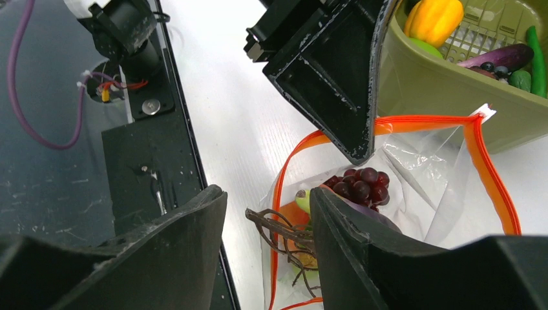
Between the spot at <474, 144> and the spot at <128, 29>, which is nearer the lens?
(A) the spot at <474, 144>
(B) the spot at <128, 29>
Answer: A
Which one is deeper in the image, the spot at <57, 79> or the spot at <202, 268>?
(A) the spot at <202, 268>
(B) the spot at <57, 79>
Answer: B
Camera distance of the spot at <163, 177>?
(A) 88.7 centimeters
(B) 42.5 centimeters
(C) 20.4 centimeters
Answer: B
